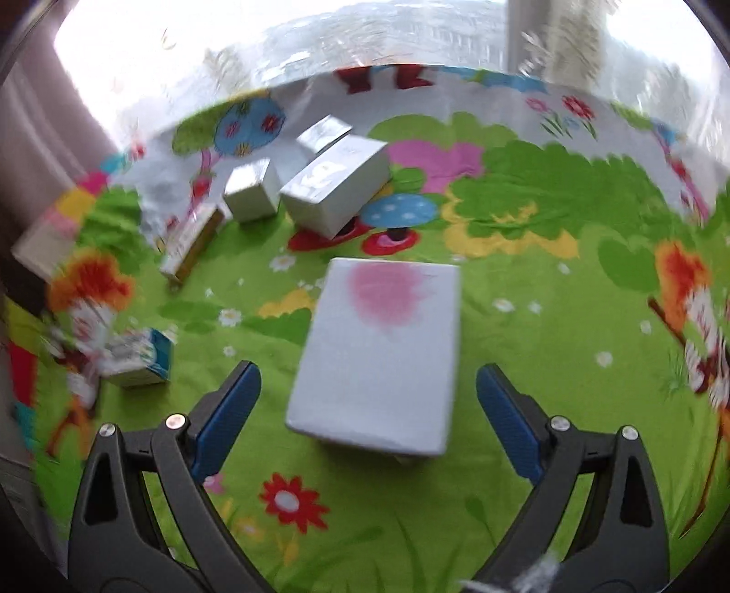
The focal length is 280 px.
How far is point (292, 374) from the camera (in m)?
0.154
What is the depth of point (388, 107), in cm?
24.9
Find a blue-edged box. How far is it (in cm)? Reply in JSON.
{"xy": [137, 359], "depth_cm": 14.8}
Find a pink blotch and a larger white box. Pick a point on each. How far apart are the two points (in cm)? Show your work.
Pink blotch: pixel (386, 292), depth ≈ 13.1 cm
Larger white box: pixel (338, 182), depth ≈ 18.3 cm
Gap across the image ≈ 7.9 cm
Depth gap = 18.3 - 13.1 = 5.2 cm
Straight-line distance = √(gap across the image² + depth gap²) = √(7.9² + 5.2²) = 9.5 cm
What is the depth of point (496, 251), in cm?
17.6
